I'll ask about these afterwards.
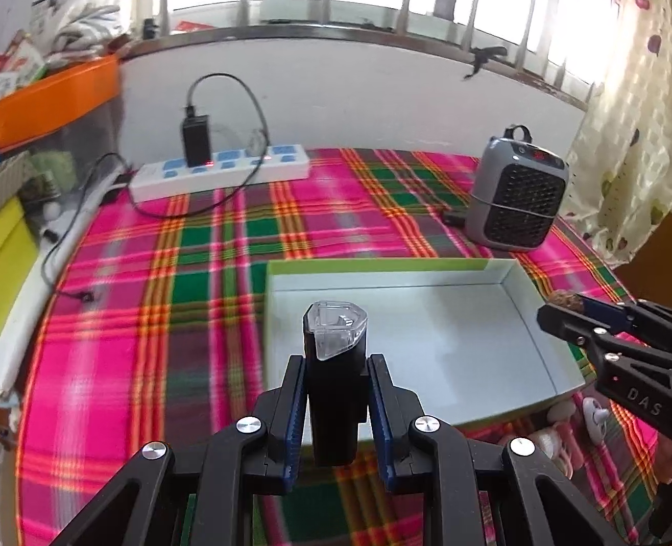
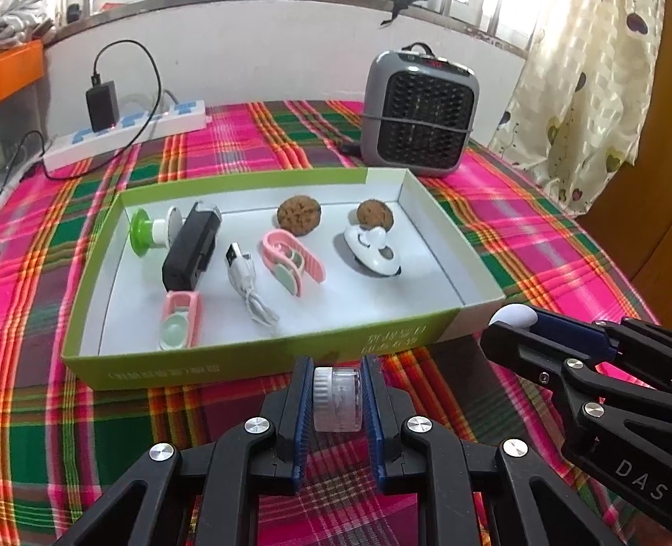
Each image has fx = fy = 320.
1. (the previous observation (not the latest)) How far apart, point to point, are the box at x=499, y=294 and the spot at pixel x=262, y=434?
~288 millimeters
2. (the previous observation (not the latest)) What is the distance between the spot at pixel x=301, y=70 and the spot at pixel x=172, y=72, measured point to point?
~228 millimeters
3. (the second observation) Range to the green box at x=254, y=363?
~141 millimeters
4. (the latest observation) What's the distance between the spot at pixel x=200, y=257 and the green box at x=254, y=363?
~81 millimeters
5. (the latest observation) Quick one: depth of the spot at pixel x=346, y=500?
~115 millimeters
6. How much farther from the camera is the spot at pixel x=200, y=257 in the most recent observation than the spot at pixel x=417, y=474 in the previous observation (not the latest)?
121 millimeters
